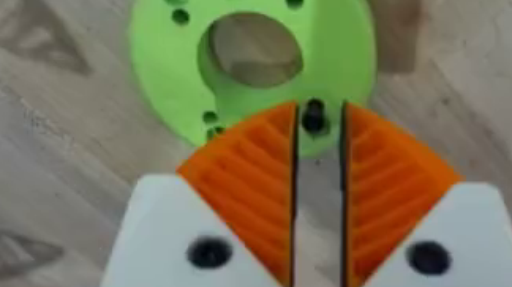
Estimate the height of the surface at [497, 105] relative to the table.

0.0cm.

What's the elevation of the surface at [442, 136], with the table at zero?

0.0cm.

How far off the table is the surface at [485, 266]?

12.4cm.

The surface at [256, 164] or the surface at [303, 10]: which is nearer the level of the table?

The surface at [303, 10].

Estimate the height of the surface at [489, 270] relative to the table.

12.5cm.

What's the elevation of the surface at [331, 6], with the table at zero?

1.7cm.

